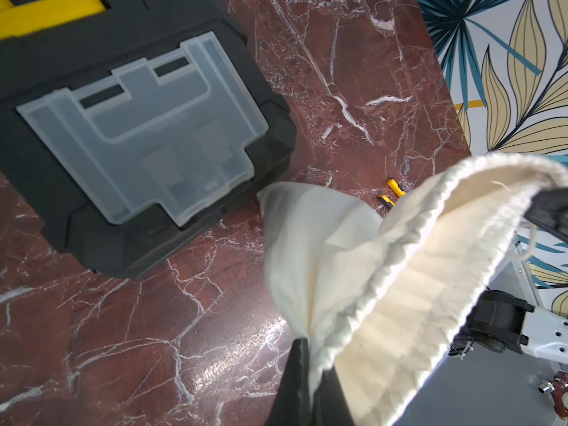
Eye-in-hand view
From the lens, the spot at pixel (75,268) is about 31 cm away.
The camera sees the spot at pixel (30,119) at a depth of 16 cm.
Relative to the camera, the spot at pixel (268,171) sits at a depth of 22 cm.
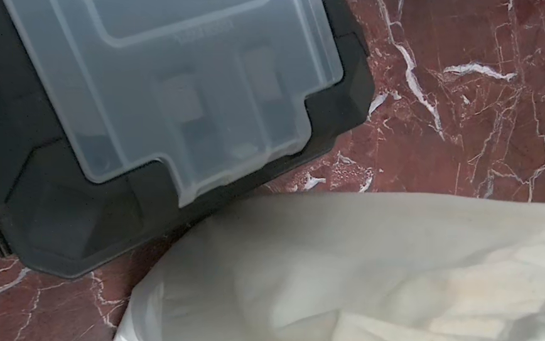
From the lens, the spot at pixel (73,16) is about 17 cm away.
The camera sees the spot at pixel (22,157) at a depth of 16 cm.
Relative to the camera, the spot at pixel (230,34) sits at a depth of 19 cm.
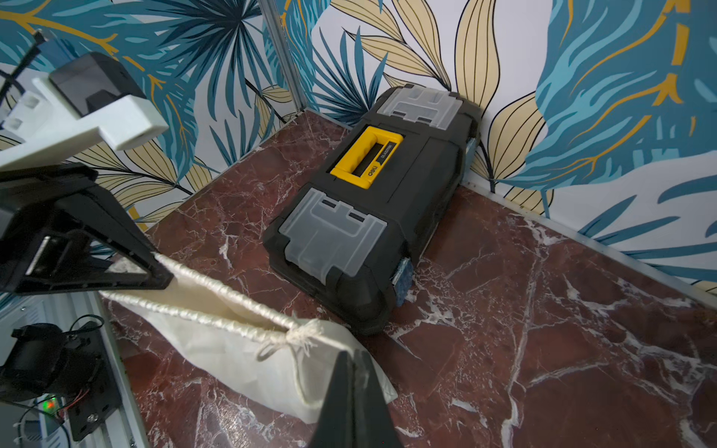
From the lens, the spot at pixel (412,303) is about 45 cm away.
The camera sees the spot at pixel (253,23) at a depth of 68 cm.
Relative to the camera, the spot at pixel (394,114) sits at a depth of 45 cm.
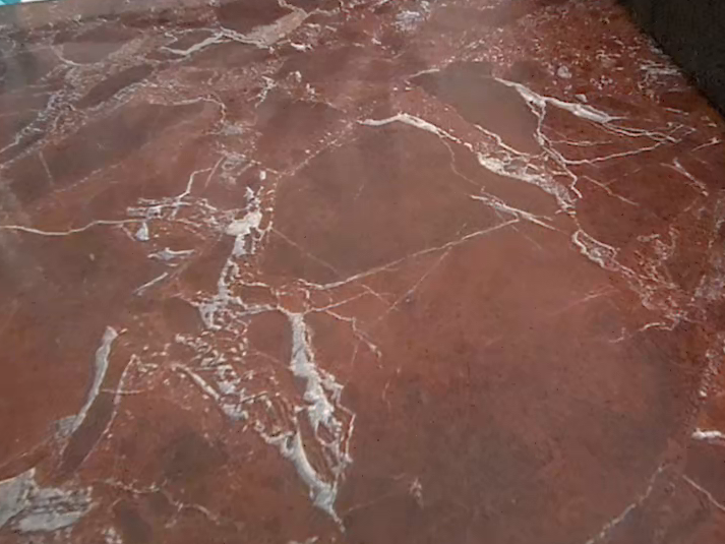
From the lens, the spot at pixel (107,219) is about 28 cm away.
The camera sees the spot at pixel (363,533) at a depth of 19 cm.
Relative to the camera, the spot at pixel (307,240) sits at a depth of 26 cm.
